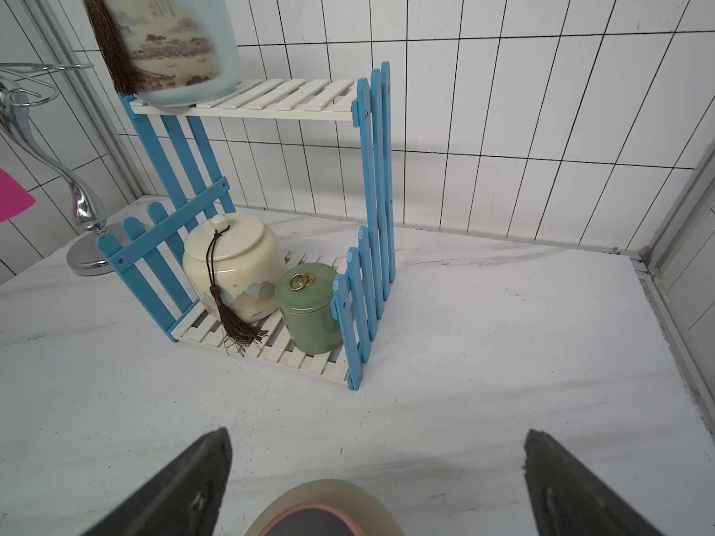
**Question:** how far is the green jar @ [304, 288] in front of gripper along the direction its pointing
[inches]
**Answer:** about 9.9 inches

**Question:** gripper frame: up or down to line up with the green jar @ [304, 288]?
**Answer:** down

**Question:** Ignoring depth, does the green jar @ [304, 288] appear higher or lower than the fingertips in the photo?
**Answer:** higher

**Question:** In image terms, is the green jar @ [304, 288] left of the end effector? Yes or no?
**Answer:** yes

